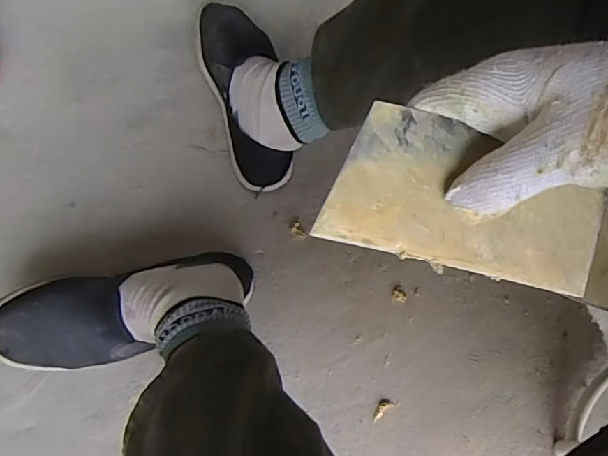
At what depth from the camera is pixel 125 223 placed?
0.621 metres

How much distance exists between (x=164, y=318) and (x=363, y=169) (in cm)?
27.4

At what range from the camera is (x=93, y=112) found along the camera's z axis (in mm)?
679

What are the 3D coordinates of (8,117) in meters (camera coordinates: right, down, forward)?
(-0.383, -0.142, 0.689)

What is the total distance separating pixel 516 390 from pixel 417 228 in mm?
356

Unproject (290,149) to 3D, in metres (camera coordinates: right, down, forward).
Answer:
(-0.014, -0.089, 0.572)

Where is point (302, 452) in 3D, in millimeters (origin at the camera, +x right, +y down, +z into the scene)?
(-1, 149, 321)

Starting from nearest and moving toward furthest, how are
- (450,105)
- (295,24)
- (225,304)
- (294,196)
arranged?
1. (450,105)
2. (225,304)
3. (294,196)
4. (295,24)

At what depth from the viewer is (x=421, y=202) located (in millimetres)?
250

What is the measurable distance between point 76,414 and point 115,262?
0.171 metres

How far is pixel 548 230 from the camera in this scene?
238mm

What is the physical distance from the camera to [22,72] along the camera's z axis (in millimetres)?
714

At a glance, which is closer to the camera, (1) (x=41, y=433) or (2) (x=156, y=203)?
(1) (x=41, y=433)

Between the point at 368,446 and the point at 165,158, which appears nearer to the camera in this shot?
the point at 368,446

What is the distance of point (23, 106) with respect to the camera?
695mm

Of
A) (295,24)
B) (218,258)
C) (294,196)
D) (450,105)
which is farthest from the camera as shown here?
(295,24)

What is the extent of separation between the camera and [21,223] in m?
0.635

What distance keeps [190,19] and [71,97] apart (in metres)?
0.195

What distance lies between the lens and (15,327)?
0.508 m

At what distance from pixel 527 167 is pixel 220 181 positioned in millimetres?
466

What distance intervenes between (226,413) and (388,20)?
0.364 meters

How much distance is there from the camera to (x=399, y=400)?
51.6cm
